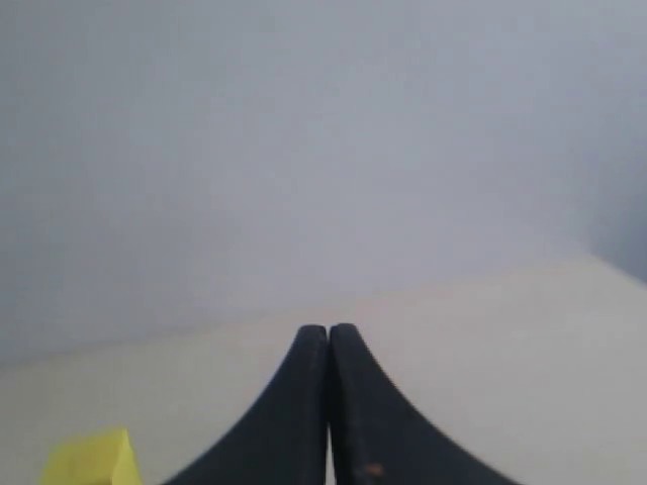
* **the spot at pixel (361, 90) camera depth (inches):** 25
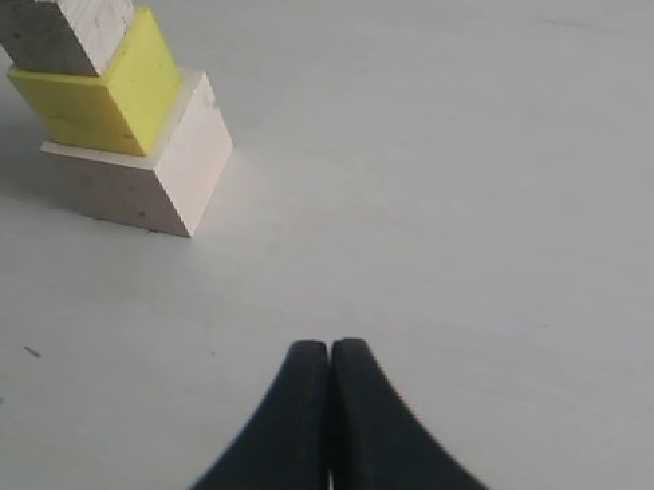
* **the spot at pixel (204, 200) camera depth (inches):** 18
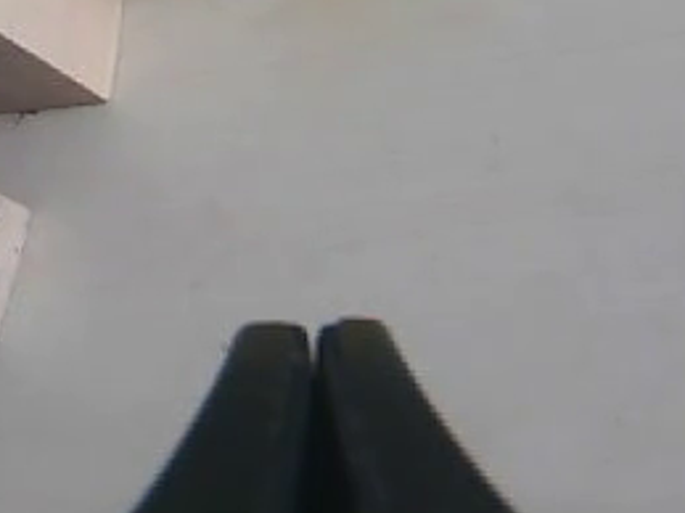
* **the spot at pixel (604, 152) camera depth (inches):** 13
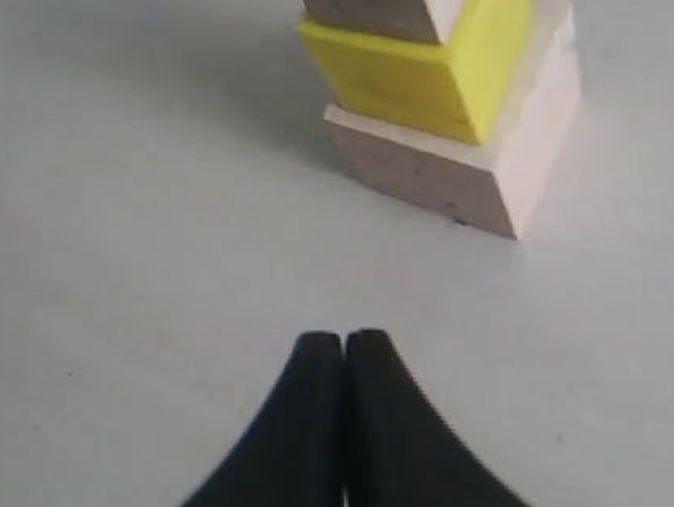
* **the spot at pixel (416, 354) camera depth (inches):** 14
